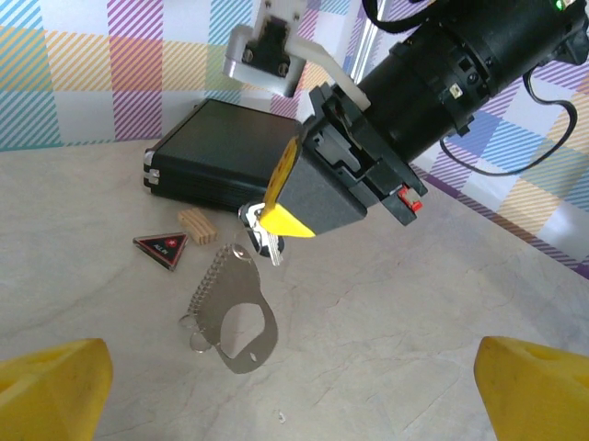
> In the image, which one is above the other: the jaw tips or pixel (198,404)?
The jaw tips
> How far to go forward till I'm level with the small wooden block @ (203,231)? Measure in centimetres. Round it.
Roughly 35 cm
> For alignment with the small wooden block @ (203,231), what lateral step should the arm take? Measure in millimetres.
110 mm left
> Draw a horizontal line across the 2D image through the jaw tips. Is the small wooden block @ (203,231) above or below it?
Above
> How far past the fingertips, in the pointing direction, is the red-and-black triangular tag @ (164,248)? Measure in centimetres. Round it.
Roughly 31 cm
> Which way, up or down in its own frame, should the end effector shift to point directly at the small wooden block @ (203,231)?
Down
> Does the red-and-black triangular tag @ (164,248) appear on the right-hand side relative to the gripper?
No
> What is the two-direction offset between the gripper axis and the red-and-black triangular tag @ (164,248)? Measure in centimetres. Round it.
15 cm left, then 15 cm down
